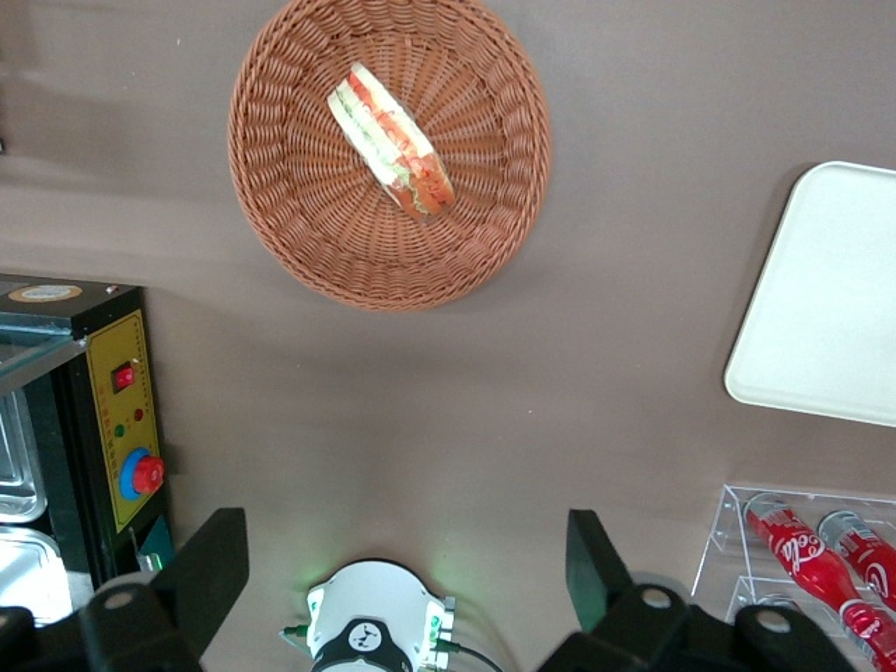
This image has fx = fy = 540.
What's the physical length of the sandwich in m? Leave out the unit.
0.147
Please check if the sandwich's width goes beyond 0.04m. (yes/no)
Yes
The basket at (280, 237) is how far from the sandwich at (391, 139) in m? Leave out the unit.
0.160
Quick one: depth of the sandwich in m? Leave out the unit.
0.439
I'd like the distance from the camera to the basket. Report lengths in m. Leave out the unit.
0.528
